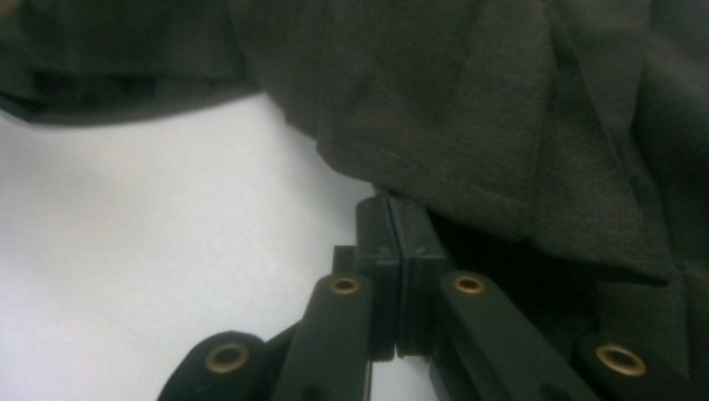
Query: Of the surface at (341, 276) and the dark garment at (467, 107), which lies nearer to the camera?
Options: the surface at (341, 276) | the dark garment at (467, 107)
Result: the surface at (341, 276)
Query: Is the surface at (156, 318) more than 8 centimeters from where the picture was taken?
Options: Yes | No
Result: Yes
Query: Estimate the distance between the camera and the surface at (592, 373).
Options: 5.3 centimeters | 3.7 centimeters | 7.6 centimeters
Result: 5.3 centimeters
Query: Is the surface at (462, 74) further away from the camera than the surface at (288, 323)?
Options: Yes | No
Result: No
Query: Compute the depth of the surface at (126, 206) in camera coordinates.
Options: 35.4 centimeters | 23.2 centimeters
Result: 23.2 centimeters
Query: I need the actual distance from the dark garment at (467, 107) to the surface at (156, 318), not the on-screen one.
Options: 10.4 centimeters | 36.4 centimeters | 19.4 centimeters
Result: 19.4 centimeters
Query: What's the distance from my viewpoint to the surface at (258, 308)?
Options: 11.5 centimeters | 19.7 centimeters | 33.7 centimeters | 6.7 centimeters
Result: 19.7 centimeters
Query: Can you measure the surface at (258, 308) to the surface at (592, 373)?
Options: 25.6 centimeters | 17.1 centimeters
Result: 17.1 centimeters
